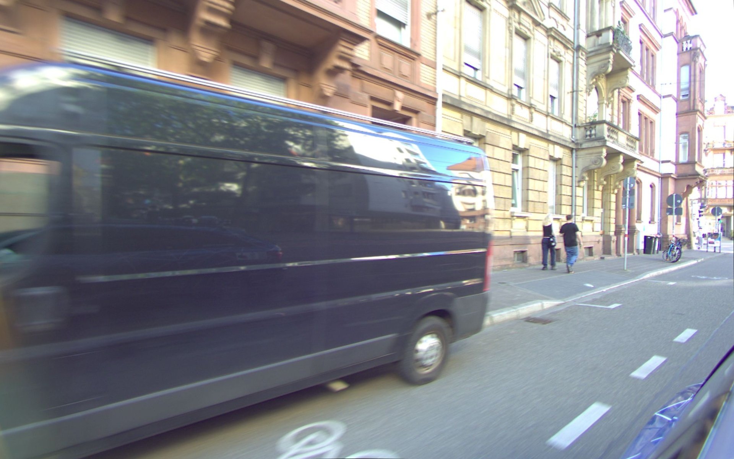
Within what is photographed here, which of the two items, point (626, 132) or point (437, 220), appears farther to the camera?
point (626, 132)

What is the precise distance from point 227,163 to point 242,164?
11cm

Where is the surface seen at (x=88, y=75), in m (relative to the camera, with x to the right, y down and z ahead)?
(-1.44, -0.75, 1.99)

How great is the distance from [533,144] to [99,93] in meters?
13.4

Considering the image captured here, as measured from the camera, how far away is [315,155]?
2.85 metres

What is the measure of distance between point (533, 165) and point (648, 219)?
14235 mm

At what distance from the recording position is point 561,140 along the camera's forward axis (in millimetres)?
14442

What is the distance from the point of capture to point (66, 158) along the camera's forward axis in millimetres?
1897

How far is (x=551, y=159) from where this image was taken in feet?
47.0

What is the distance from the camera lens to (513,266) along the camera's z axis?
40.0 feet

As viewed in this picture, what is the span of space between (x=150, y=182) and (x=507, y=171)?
11.6m

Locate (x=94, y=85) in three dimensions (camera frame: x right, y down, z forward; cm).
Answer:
(-142, -71, 202)

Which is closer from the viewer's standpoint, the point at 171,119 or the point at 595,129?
the point at 171,119

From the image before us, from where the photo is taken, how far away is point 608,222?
716 inches

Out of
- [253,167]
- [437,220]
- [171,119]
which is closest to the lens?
[171,119]

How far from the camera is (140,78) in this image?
7.10ft

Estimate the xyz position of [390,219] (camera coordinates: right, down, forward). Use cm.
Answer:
(25, -5, 335)

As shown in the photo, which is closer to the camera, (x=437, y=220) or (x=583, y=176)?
(x=437, y=220)

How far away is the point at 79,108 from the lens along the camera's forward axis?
6.43ft

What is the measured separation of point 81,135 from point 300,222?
1.34 m

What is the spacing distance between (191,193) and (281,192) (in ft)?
1.96

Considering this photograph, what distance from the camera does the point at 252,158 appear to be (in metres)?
2.53

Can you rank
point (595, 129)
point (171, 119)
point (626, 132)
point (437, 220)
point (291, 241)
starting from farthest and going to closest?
point (626, 132)
point (595, 129)
point (437, 220)
point (291, 241)
point (171, 119)
